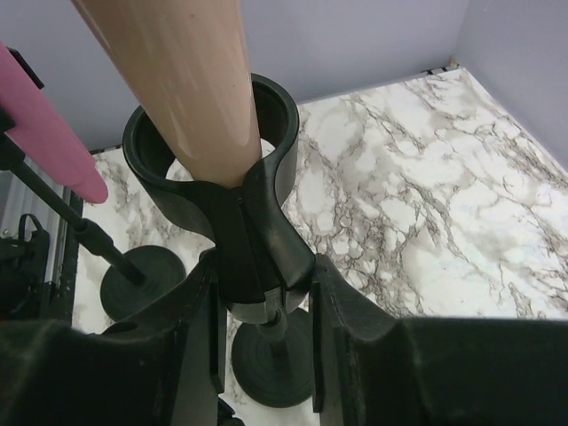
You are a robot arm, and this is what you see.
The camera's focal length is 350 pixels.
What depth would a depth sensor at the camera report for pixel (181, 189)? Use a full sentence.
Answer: The distance between the lens and pixel (181, 189) is 122 millimeters.
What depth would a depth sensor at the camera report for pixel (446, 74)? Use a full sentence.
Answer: The distance between the lens and pixel (446, 74) is 640 millimeters.
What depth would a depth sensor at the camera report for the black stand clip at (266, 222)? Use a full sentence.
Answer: The distance between the lens and the black stand clip at (266, 222) is 119 millimeters.
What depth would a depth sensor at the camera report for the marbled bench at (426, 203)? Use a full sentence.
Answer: The distance between the lens and the marbled bench at (426, 203) is 489 millimeters.
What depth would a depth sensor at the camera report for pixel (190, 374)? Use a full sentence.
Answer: The distance between the lens and pixel (190, 374) is 77 millimeters.
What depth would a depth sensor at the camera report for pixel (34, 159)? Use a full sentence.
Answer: The distance between the lens and pixel (34, 159) is 230 millimeters.
